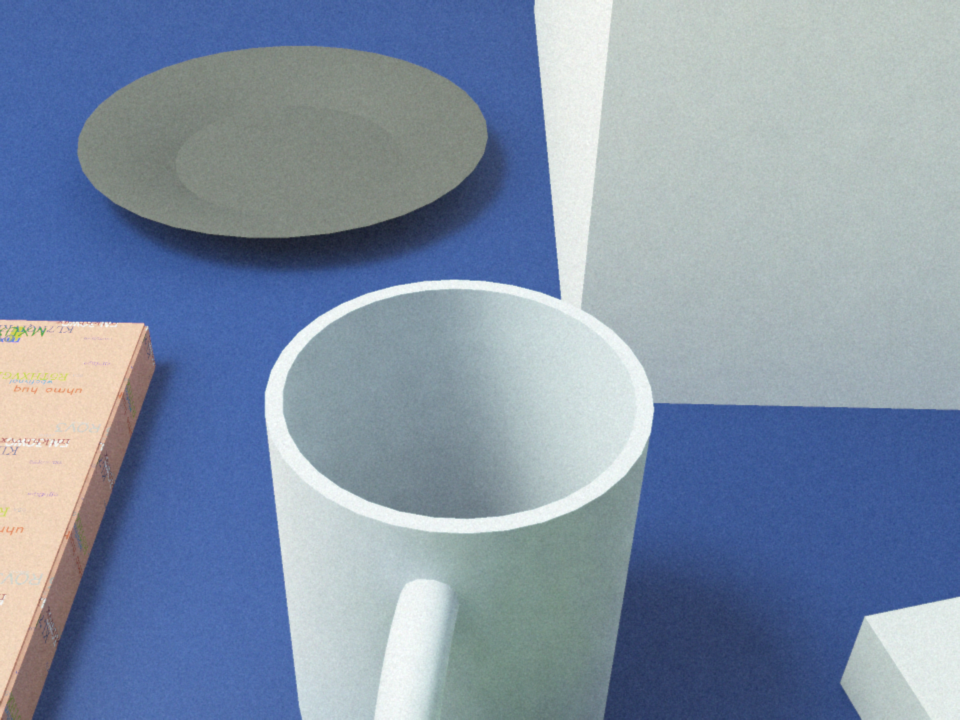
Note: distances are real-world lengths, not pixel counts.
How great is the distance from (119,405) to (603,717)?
0.503 ft

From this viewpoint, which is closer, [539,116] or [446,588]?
[446,588]

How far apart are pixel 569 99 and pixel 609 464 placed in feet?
0.565

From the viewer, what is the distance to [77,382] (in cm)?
31.7

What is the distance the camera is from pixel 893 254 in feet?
1.016

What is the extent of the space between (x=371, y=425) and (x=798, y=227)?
5.14 inches

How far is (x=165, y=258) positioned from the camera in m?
0.395

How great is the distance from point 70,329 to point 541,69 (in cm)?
25.9

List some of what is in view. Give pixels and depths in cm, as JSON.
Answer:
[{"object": "plate", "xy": [282, 141], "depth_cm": 45.4}]

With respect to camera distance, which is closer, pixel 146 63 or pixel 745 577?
pixel 745 577

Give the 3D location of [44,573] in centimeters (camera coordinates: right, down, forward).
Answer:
(-10.0, 4.9, 26.4)

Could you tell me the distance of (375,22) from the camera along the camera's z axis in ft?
1.833

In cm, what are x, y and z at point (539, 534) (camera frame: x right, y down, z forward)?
(1.0, 2.8, 18.6)

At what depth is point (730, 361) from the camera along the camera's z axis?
333 millimetres

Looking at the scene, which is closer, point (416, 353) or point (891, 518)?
point (416, 353)

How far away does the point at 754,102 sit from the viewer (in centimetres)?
28.2

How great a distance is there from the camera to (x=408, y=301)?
234 mm

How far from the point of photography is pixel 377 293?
23.3cm
